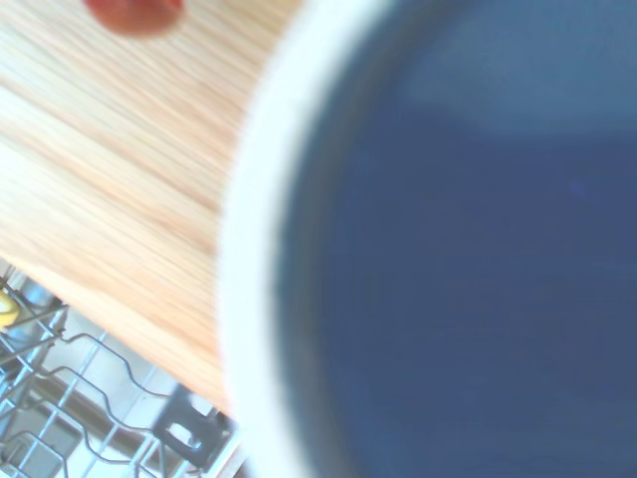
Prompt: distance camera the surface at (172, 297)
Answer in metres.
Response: 0.15 metres or so.

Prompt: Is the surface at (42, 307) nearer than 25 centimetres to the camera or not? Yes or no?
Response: no

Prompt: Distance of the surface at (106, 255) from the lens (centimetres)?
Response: 15 centimetres, roughly.

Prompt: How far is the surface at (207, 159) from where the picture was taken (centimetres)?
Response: Roughly 15 centimetres.

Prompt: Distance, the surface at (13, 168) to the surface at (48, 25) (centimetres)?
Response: Looks like 4 centimetres.

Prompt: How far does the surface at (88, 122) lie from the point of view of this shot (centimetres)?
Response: About 15 centimetres from the camera.

